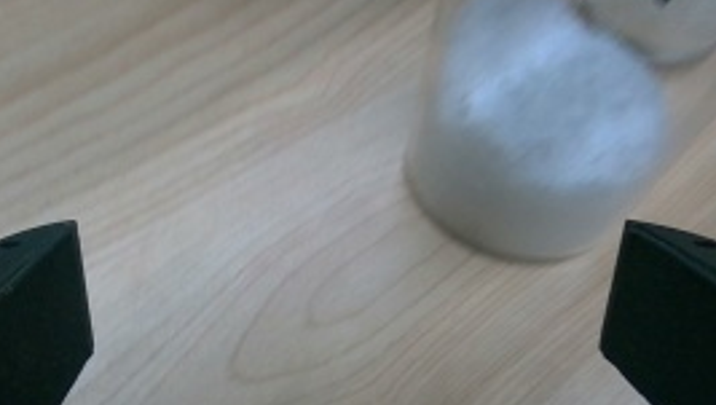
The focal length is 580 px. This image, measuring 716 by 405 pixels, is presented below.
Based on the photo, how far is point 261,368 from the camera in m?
0.204

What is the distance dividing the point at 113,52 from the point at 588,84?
0.212 meters

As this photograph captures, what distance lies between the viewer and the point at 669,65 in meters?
0.197

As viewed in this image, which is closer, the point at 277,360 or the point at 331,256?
the point at 277,360

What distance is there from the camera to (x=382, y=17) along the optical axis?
31.0 centimetres

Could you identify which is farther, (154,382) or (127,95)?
(127,95)

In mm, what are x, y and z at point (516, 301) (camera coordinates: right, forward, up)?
(61, 231, -39)

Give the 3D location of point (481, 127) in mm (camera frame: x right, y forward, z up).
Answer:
(41, 203, 25)

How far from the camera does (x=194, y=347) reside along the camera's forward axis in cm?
20.5

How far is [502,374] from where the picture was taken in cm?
21.4

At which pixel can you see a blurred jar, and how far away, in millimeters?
[540, 148], 200 millimeters

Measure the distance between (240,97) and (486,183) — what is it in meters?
0.121

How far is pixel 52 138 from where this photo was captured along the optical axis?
0.246m

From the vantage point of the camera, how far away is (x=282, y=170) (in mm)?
249

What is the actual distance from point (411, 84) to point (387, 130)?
0.103 feet

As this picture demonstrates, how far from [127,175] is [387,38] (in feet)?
0.477

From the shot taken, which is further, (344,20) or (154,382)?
(344,20)

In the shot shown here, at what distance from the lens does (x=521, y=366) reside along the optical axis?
0.217m
